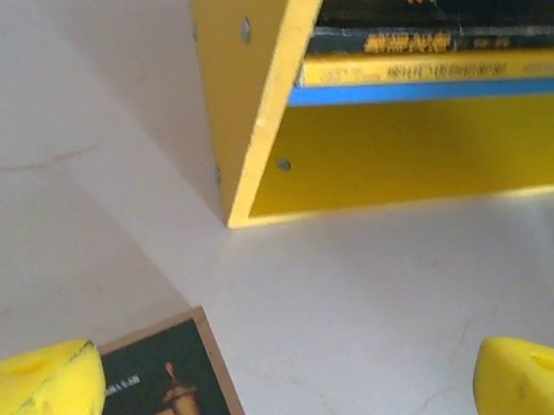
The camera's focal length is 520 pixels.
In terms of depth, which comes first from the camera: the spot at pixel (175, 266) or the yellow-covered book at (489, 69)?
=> yellow-covered book at (489, 69)
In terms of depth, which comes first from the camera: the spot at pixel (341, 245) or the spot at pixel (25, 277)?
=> spot at pixel (25, 277)
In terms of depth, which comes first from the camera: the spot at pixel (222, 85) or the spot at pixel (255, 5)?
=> spot at pixel (255, 5)
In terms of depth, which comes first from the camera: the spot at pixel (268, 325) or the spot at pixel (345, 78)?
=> spot at pixel (345, 78)
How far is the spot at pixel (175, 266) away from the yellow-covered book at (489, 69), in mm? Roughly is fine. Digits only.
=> 205
